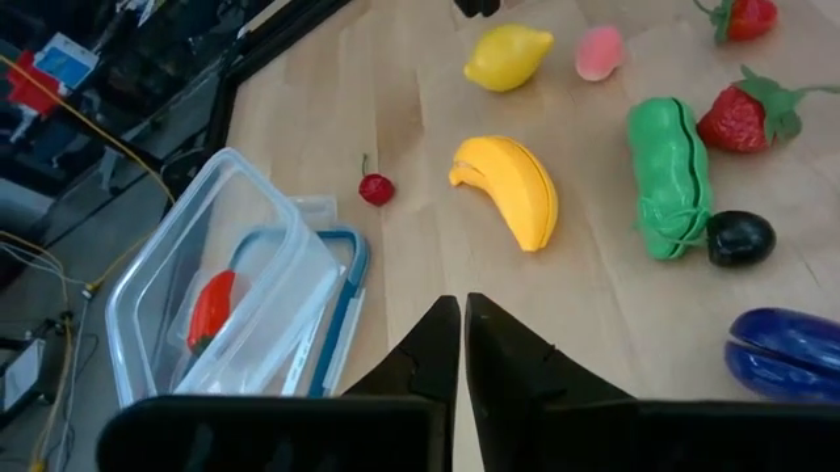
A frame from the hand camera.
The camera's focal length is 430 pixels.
In standard pixel coordinates, does the green pod seen at [666, 144] have a larger x-coordinate than the red pepper seen at [211, 312]?
Answer: yes
Which half of the photo could you skip when looking for the red pepper seen at [211, 312], right or left?
Answer: right
If the green pod seen at [666, 144] should be pushed toward the lemon seen at [515, 46], do the fingers go on its left or right side in the camera image?
Answer: right
From the camera's viewpoint, would 'go right of the lemon seen at [515, 46]' be a good hint for finding the strawberry seen at [751, 119]?
Answer: yes
If I rotate the picture 270 degrees clockwise, is the gripper above or below the strawberry seen at [751, 119]?
Answer: below
In the OpenGL convention, where the camera looks down the negative z axis, which object has the more negative z value, the green pod seen at [666, 144] or the red pepper seen at [211, 312]?
Answer: the red pepper
